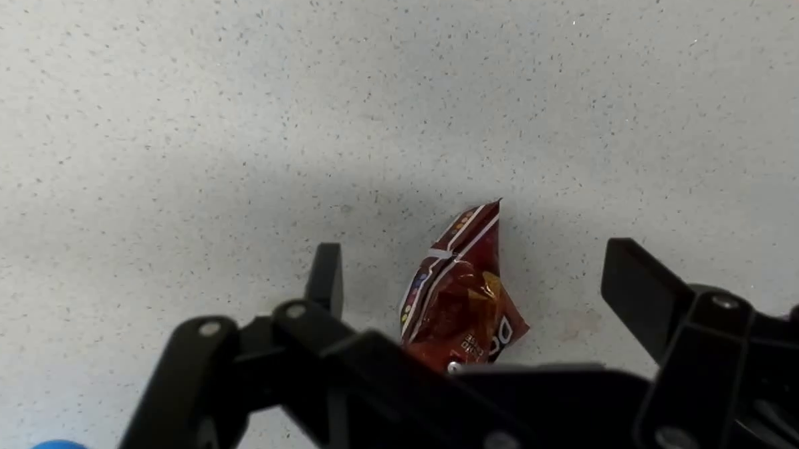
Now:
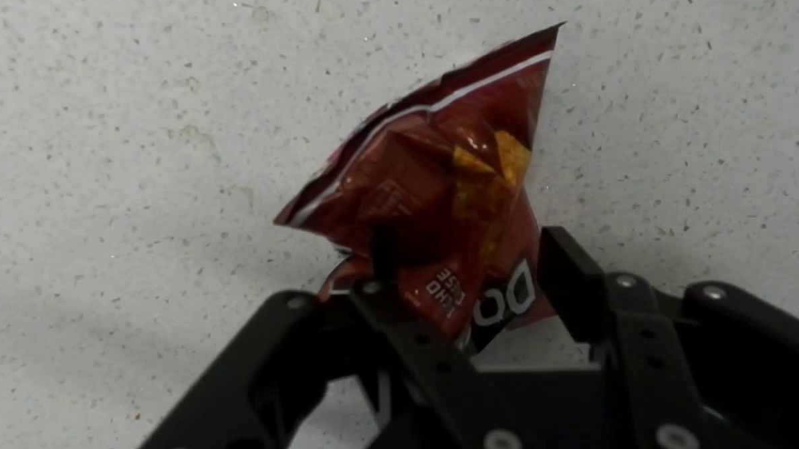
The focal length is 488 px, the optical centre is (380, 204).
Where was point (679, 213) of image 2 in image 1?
[579, 267]
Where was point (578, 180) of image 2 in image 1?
[524, 260]
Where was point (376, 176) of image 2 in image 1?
[436, 312]
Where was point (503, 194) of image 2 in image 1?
[492, 307]
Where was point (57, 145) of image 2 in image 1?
[233, 294]
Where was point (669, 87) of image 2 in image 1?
[564, 207]
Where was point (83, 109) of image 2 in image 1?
[248, 273]
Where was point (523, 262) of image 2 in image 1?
[504, 318]
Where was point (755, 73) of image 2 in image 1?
[606, 194]
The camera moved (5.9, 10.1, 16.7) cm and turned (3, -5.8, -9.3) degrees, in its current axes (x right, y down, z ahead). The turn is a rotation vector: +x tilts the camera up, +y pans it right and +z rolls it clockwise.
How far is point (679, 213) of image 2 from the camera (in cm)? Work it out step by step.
Same point in image 1: (579, 267)
Lens distortion: small
Without the rotation = (579, 267) rotated by (-3, 5.8, 9.3) degrees = (626, 334)
Parallax in y = 334 - 213 = 121 px
Pixels from centre = 334 - 204 = 130 px
Depth = (focal length * move down - pixels from centre * move ahead) / parallax = (488 * 10.1 - 130 * 16.7) / 121 = (4928.8 - 2171) / 121 = 2757.8 / 121 = 22.8 cm
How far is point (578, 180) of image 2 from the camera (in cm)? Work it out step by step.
Same point in image 1: (524, 260)
Lens distortion: small
Without the rotation = (524, 260) rotated by (-3, 5.8, 9.3) degrees = (567, 316)
Parallax in y = 316 - 180 = 136 px
Pixels from centre = 316 - 204 = 112 px
Depth = (focal length * move down - pixels from centre * move ahead) / parallax = (488 * 10.1 - 112 * 16.7) / 136 = (4928.8 - 1870.4) / 136 = 3058.4 / 136 = 22.5 cm
